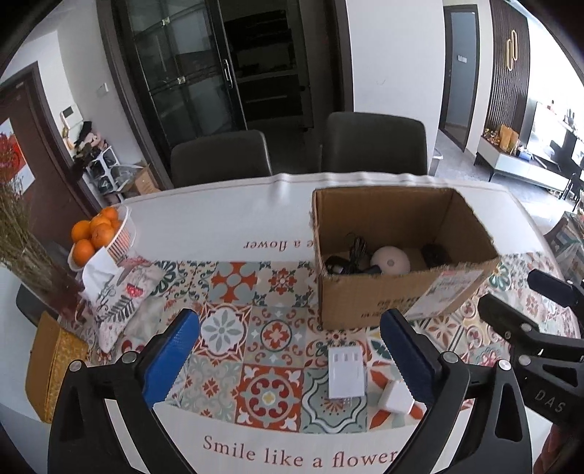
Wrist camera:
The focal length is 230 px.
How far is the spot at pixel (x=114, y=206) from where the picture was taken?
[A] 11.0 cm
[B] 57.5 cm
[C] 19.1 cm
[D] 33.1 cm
[B]
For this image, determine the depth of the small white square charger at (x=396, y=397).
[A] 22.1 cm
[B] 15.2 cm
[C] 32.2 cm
[A]
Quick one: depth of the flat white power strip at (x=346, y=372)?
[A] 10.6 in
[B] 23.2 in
[A]
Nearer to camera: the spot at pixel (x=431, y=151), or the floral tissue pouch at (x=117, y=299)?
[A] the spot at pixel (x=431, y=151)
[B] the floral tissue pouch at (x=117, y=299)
[B]
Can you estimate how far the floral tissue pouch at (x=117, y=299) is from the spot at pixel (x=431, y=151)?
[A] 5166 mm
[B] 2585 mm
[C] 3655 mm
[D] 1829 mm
[D]
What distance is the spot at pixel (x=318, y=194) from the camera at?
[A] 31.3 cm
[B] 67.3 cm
[A]
